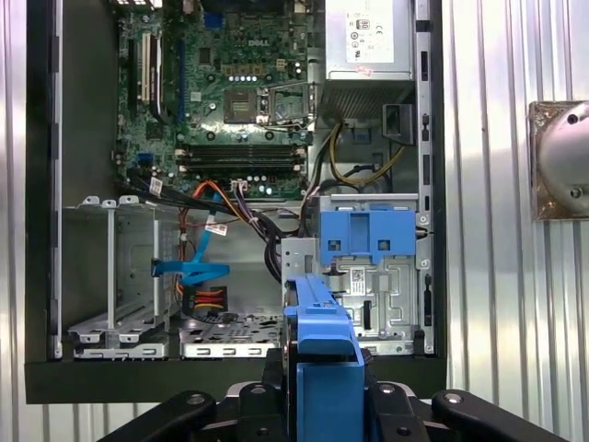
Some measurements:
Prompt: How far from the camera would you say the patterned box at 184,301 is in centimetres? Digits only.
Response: Patterned box not visible.

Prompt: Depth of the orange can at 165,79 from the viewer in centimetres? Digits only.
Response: Not in this picture.

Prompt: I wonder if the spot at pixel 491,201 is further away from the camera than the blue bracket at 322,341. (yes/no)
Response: Yes.

